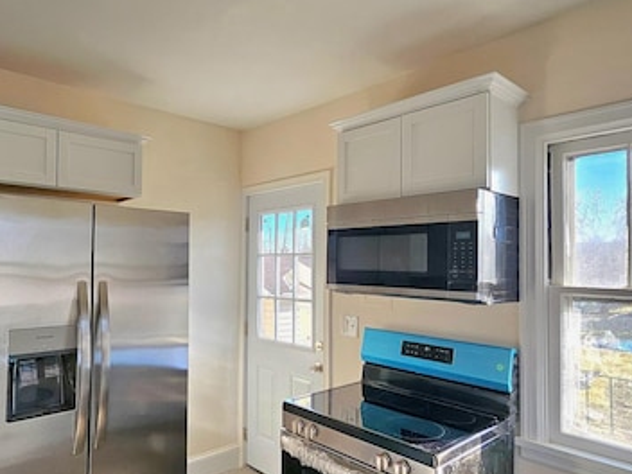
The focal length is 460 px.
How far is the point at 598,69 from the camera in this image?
1.91m

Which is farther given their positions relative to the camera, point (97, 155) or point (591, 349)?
point (97, 155)

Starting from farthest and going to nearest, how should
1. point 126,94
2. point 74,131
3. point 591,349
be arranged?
point 126,94
point 74,131
point 591,349

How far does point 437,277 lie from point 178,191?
199cm

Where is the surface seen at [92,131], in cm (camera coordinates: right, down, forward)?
(-121, -56, 242)

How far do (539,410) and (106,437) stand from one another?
183 centimetres

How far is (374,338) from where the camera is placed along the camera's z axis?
2.44 meters

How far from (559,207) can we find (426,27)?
96 centimetres

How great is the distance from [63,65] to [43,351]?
59.7 inches

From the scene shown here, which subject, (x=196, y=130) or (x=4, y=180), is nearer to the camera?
(x=4, y=180)

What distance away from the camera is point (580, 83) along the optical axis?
195cm

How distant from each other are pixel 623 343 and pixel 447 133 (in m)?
1.07

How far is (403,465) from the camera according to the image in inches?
61.6

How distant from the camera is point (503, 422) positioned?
1.90m

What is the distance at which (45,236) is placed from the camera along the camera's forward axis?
1758 millimetres

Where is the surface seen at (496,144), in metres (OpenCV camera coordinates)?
(0.71, -0.37, 1.92)

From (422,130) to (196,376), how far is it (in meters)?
2.24

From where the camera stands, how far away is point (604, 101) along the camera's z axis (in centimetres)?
188

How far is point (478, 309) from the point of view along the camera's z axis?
84.7 inches

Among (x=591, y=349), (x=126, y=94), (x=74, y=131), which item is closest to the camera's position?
(x=591, y=349)

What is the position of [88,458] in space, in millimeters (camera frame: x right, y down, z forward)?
(-960, 934, 1831)

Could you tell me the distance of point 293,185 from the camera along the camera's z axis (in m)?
3.14

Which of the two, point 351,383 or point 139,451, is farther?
point 351,383
